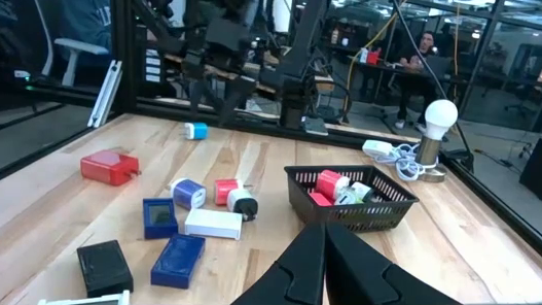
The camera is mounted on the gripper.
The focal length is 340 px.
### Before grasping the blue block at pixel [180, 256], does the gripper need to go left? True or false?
true

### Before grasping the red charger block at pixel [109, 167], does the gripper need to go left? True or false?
true

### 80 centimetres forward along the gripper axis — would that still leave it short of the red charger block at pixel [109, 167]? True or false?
false

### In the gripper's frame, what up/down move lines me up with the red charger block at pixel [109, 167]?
Move 7.6 centimetres down.

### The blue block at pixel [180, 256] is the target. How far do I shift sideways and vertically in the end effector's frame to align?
It's 12.5 centimetres left and 12.1 centimetres down in the gripper's frame.

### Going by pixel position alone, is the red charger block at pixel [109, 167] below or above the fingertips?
The red charger block at pixel [109, 167] appears above the fingertips in the picture.

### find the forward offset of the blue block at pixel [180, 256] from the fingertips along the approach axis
18.1 centimetres ahead.

